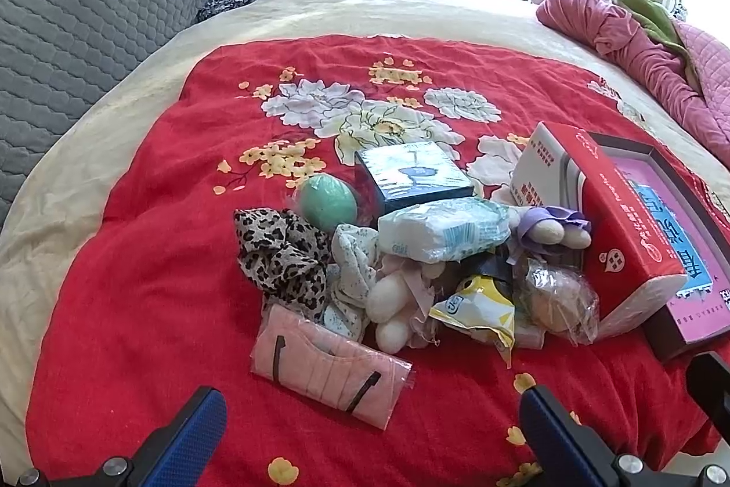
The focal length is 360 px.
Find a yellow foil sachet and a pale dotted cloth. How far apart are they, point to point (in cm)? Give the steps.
Yellow foil sachet: at (477, 311), depth: about 21.3 cm
Pale dotted cloth: at (349, 264), depth: about 21.5 cm
Difference across the image: about 8.4 cm
Depth difference = 21.5 - 21.3 = 0.2 cm
Distance = sqrt(difference across the image^2 + depth difference^2) = sqrt(8.4^2 + 0.2^2) = 8.4 cm
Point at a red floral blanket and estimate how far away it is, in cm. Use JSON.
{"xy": [147, 297], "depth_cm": 25.0}
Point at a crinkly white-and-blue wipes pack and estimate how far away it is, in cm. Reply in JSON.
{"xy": [441, 231], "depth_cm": 19.1}
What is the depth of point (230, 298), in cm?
25.4
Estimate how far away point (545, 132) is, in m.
0.27
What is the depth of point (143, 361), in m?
0.22
